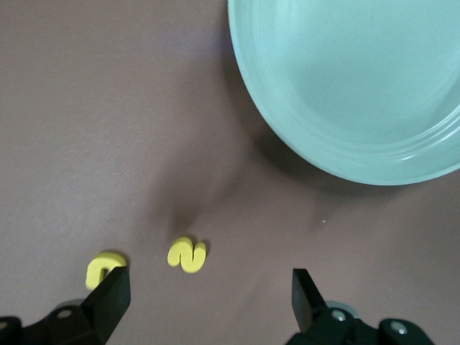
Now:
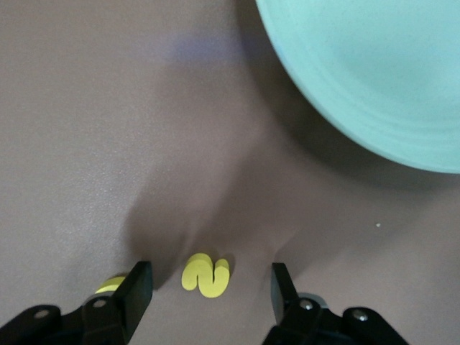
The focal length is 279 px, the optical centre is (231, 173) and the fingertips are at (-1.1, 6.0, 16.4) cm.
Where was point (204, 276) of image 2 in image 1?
[185, 255]
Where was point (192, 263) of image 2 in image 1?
[177, 244]
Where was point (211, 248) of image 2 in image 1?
[192, 233]
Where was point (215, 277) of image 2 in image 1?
[195, 256]
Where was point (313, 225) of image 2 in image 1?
[273, 217]
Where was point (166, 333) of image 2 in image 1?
[152, 300]
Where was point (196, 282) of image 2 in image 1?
[179, 259]
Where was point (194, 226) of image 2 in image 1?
[179, 215]
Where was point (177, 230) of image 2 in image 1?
[166, 217]
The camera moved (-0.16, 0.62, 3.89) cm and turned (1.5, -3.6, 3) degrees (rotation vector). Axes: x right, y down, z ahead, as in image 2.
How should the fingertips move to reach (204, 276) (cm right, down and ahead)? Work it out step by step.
Match in image 1: (185, 255)
Lens distortion: small
Corrected for the turn = (185, 255) rotated by (-1.5, 3.6, -3) degrees = (207, 264)
Shift in y = 264 − 276 = -12 px
Pixels from centre = 264 − 173 = 91 px
Depth = (focal length × move down − pixels from centre × move ahead) ÷ shift = (279 × 0.62 − 91 × 3.89) ÷ (-12) = (172.98 − 353.99) ÷ (-12) = -181.01 ÷ (-12) = 15.1 cm
Right of the camera = (x − centre x) × depth ÷ focal length = (204 − 231) × 15.1 ÷ 279 = -1.5 cm
Down from the camera = (y − centre y) × depth ÷ focal length = (276 − 173) × 15.1 ÷ 279 = 5.6 cm
From the fingertips = (right, down, depth) − fingertips = (-1.5, 5.6, 15.1) − (-1.1, 6.0, 16.4) = (-0.4, -0.4, -1.3) cm
Between the fingers? yes
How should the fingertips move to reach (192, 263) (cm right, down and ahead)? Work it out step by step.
Match in image 1: (177, 244)
Lens distortion: small
Corrected for the turn = (177, 244) rotated by (-1.5, 3.6, -3) degrees = (199, 253)
Shift in y = 253 − 263 = -10 px
Pixels from centre = 253 − 173 = 80 px
Depth = (focal length × move down − pixels from centre × move ahead) ÷ shift = (279 × 0.62 − 80 × 3.89) ÷ (-10) = (172.98 − 311.2) ÷ (-10) = -138.22 ÷ (-10) = 13.8 cm
Right of the camera = (x − centre x) × depth ÷ focal length = (192 − 231) × 13.8 ÷ 279 = -1.9 cm
Down from the camera = (y − centre y) × depth ÷ focal length = (263 − 173) × 13.8 ÷ 279 = 4.5 cm
From the fingertips = (right, down, depth) − fingertips = (-1.9, 4.5, 13.8) − (-1.1, 6.0, 16.4) = (-0.8, -1.5, -2.6) cm
Between the fingers? no
